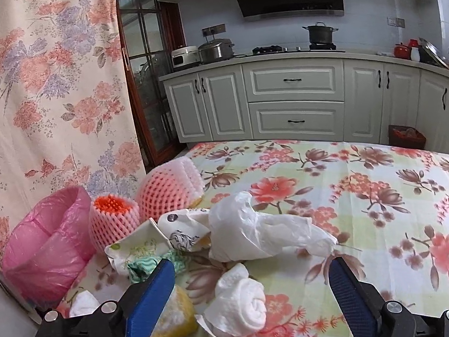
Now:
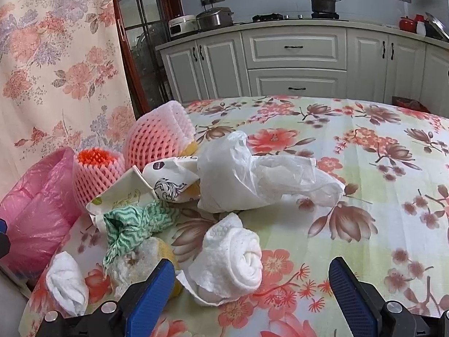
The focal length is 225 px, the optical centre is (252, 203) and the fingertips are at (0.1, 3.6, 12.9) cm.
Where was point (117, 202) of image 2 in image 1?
[135, 248]
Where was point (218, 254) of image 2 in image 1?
[231, 302]
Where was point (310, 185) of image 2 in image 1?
[307, 240]
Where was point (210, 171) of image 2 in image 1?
[221, 229]
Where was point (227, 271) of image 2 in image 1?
[238, 316]
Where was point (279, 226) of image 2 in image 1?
[280, 273]
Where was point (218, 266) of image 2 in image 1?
[231, 312]
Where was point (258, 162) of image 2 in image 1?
[262, 221]
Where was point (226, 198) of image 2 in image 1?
[234, 251]
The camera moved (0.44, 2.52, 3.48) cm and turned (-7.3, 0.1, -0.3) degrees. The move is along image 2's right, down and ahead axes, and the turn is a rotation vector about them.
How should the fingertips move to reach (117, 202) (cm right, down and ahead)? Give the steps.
In image 1: (135, 248)
Lens distortion: too large to triangulate
Depth by eye ≈ 22.5 cm
Right of the camera ≈ -15.4 cm
Down from the camera ≈ -0.2 cm
From the fingertips = (right, down, depth) - fingertips = (-15.4, -0.2, 22.5) - (0.1, 3.6, 12.9) = (-15.5, -3.8, 9.6) cm
Between the fingers? no
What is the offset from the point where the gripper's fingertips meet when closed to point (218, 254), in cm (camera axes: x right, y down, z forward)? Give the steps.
In image 1: (231, 302)
Lens distortion: too large to triangulate
Depth by eye ≈ 14.6 cm
Right of the camera = (x - centre x) · depth / focal length = (218 - 252) · 14.6 / 225 = -2.2 cm
Down from the camera = (y - centre y) · depth / focal length = (254 - 203) · 14.6 / 225 = 3.3 cm
From the fingertips = (right, down, depth) - fingertips = (-2.2, 3.3, 14.6) - (0.1, 3.6, 12.9) = (-2.3, -0.3, 1.7) cm
Between the fingers? no
